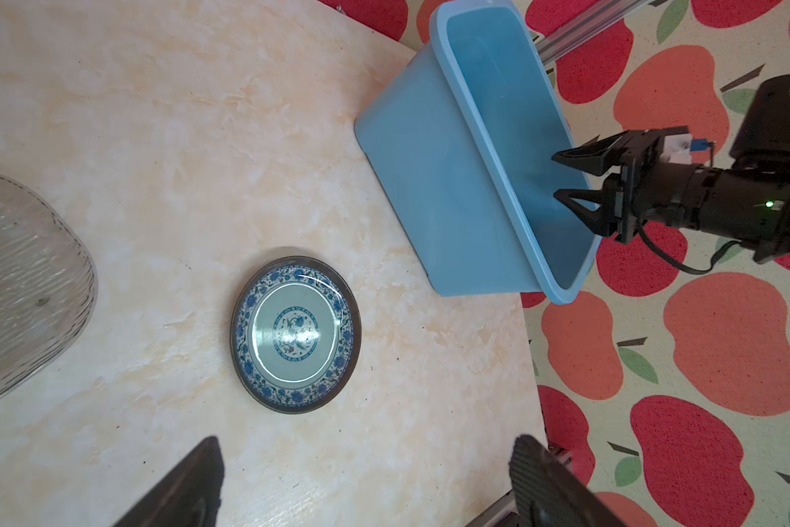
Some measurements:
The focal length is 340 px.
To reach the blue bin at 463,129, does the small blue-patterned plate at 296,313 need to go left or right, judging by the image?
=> right
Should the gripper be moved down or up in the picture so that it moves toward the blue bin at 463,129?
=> up
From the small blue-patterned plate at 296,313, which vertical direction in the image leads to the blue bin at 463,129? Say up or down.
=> up
